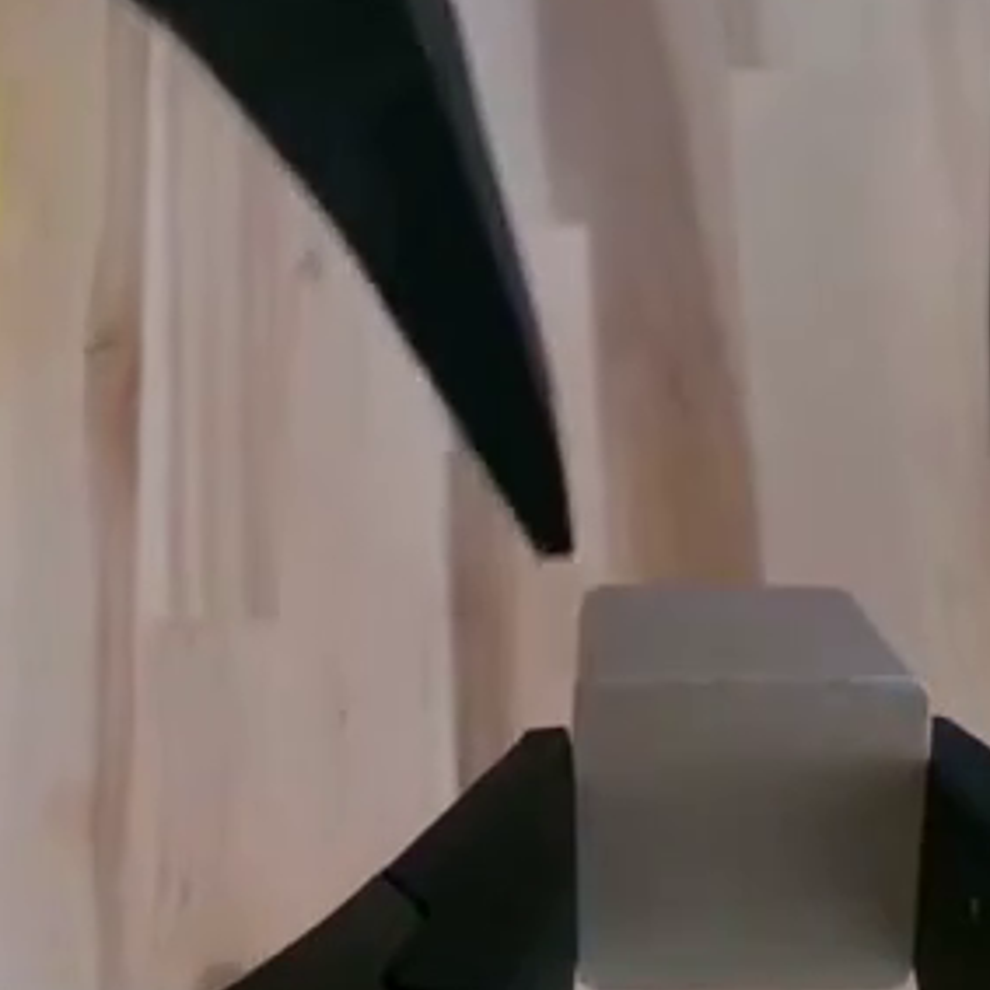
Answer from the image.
> Compute the depth of the plain wood cube at [750, 697] in camera coordinates. Measure in centimetres. Return JSON.
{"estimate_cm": 9.7}
> Please work out how wide the plain wood cube at [750, 697] is. Measure in centimetres. Return JSON.
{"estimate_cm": 2.9}
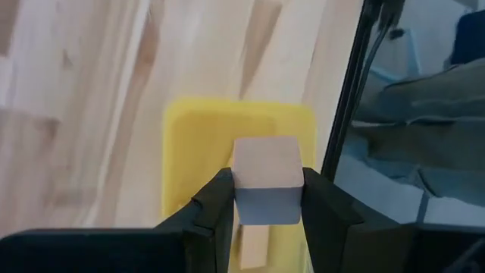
> Compute the depth of the block at [267, 165] in camera coordinates. Measure in centimetres. Return JSON.
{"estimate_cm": 9.9}
> Please work out how wide the block at [267, 165] is. Measure in centimetres. Return JSON.
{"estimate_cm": 2.6}
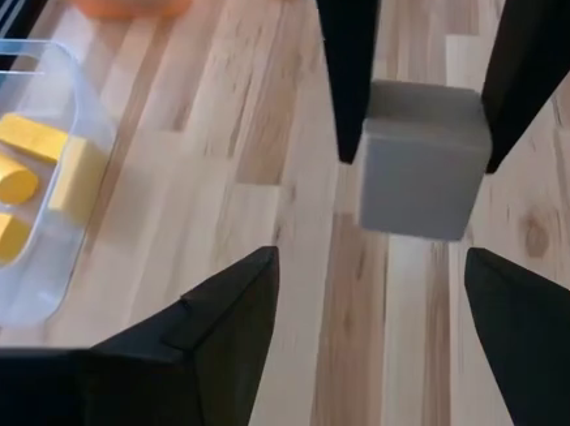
> Compute the depth of the small plain wood block at [73, 197] in camera coordinates. Measure in centimetres. Return JSON.
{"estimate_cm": 30.4}
> Please work out how wide the small plain wood block at [73, 197] is. Measure in centimetres. Return JSON.
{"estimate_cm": 3.2}
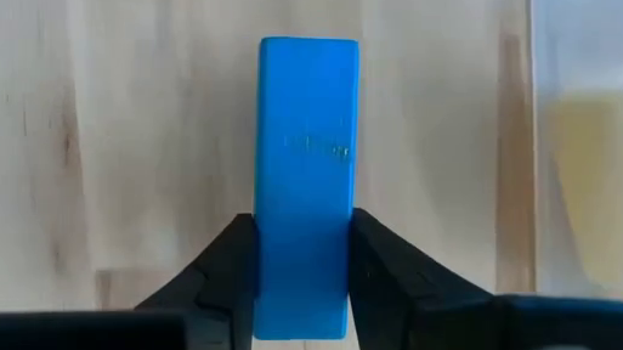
> Compute the depth of the blue bar in camera coordinates. Measure in centimetres. Return JSON.
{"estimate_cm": 9.1}
> Please work out how wide the blue bar is. Measure in centimetres. Return JSON.
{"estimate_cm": 2.3}
